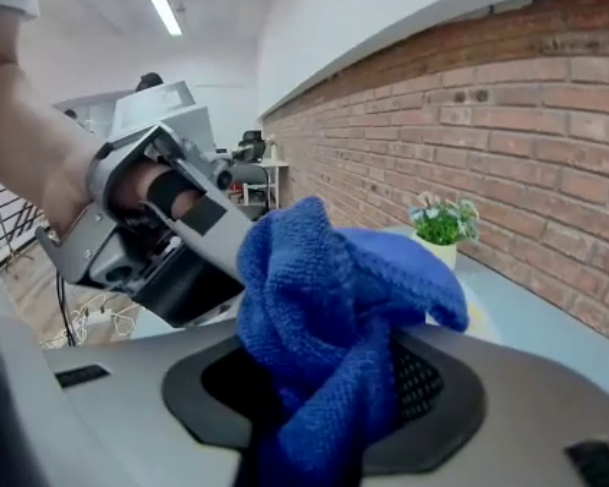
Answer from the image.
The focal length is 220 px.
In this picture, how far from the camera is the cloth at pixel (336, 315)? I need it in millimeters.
82

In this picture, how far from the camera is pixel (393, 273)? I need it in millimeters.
89

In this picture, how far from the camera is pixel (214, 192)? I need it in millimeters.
112

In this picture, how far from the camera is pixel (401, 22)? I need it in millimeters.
397

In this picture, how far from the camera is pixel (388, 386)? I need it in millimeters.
80

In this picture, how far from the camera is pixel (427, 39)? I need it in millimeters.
442

